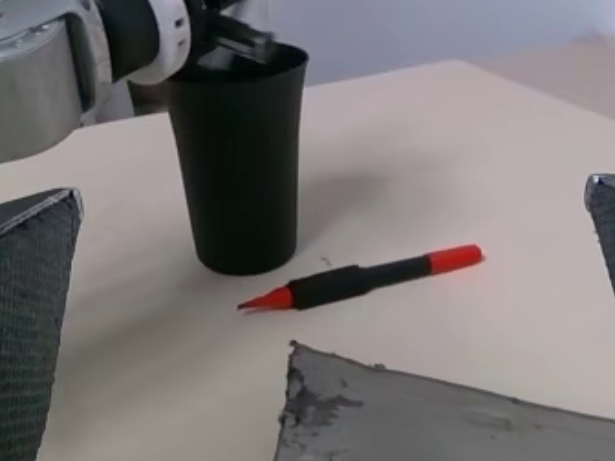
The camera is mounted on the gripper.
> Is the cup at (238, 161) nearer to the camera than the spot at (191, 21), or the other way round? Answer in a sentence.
It looks like the spot at (191, 21) is nearer.
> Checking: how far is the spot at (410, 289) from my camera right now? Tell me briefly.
Looks like 383 mm.
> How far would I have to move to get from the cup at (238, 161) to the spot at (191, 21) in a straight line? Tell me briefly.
Looks like 85 mm.
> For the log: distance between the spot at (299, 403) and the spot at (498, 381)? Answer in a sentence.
The distance is about 93 mm.
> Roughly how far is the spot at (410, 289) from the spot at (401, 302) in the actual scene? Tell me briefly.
~13 mm
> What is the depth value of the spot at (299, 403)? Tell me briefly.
Estimated at 286 mm.
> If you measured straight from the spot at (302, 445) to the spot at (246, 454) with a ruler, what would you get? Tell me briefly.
Around 24 mm, point to point.
